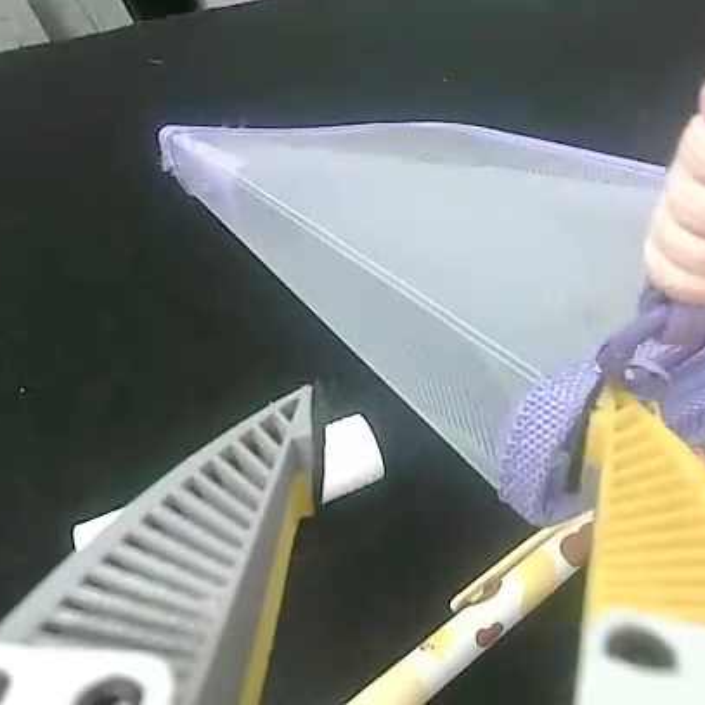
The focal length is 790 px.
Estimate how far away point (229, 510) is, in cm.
9.7
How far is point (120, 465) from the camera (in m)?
0.24
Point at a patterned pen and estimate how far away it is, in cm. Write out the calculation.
Location: (485, 619)
Edge pixels: (456, 596), (496, 641)
Span in the image = sqrt((496 - 456)^2 + (641 - 596)^2) = 60 px
Physical span ≈ 1.5 cm
Depth = focal length * physical span / span in the image = 790 * 1.5 / 60 = 19.8 cm
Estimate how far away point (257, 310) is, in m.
0.29
